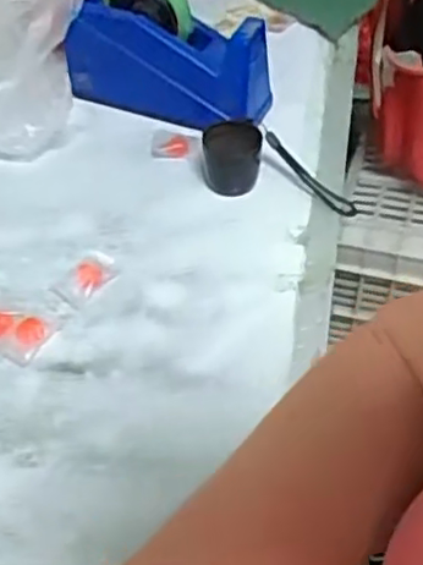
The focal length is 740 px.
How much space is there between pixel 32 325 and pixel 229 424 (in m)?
0.178

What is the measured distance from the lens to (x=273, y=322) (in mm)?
594

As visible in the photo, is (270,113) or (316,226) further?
(270,113)

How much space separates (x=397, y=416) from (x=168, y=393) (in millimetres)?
280

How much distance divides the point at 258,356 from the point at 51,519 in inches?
7.64

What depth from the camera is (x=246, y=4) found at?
3.048ft

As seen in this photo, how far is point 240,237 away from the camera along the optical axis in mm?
661

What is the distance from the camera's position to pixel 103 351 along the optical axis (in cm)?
57.6

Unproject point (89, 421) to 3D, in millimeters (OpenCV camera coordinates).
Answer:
(-88, 100, 527)

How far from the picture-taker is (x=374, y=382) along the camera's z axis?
0.296 metres

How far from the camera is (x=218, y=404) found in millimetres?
537

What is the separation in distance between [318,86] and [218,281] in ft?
0.986

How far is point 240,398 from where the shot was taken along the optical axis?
1.767ft

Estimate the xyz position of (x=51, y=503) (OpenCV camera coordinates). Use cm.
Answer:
(-10.8, 14.8, 48.7)

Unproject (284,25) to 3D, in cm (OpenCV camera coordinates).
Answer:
(8.3, -29.2, 88.3)

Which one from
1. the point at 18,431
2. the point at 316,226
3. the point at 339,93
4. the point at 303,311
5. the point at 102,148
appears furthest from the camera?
the point at 339,93

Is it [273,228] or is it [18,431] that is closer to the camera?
[18,431]

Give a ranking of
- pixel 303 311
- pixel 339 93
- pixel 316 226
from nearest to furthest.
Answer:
1. pixel 303 311
2. pixel 316 226
3. pixel 339 93

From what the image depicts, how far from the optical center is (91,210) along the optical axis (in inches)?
26.87

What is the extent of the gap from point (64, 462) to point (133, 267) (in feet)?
0.618

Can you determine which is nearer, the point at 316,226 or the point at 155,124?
the point at 316,226

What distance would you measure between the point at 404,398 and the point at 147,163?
484 mm

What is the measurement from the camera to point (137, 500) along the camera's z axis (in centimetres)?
48.2
